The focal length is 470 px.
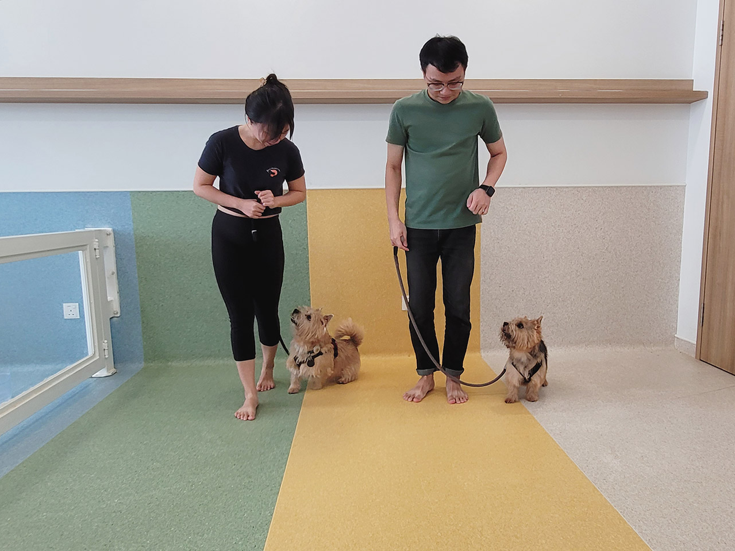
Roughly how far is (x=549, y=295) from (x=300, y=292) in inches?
55.2

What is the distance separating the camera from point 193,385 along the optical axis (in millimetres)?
2277

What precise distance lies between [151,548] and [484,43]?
2561 millimetres

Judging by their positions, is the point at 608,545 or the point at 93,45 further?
the point at 93,45

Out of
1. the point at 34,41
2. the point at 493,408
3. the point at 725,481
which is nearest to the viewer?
the point at 725,481

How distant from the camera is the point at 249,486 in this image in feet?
4.63

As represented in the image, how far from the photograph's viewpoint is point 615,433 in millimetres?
1710

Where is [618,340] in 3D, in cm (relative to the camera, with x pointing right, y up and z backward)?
(145, -38, -273)

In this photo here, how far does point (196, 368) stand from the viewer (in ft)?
8.35

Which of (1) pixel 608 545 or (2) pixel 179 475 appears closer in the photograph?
(1) pixel 608 545

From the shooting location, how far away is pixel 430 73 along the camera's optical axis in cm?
167

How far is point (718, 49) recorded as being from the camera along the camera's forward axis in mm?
2353

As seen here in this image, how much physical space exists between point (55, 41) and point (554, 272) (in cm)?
288

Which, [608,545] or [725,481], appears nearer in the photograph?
[608,545]

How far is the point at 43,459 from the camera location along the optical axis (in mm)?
1586

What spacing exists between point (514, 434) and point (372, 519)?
0.70 meters

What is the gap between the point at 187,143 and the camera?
2462 millimetres

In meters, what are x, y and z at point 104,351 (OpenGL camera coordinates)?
(-1.36, -0.40, -2.45)

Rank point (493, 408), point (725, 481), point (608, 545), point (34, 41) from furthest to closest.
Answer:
point (34, 41) > point (493, 408) > point (725, 481) > point (608, 545)

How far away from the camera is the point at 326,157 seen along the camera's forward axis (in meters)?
2.51

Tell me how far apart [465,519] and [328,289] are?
5.07 feet

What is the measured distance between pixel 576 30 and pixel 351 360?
82.0 inches

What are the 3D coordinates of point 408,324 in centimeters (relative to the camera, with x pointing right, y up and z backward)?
(23, -28, -263)
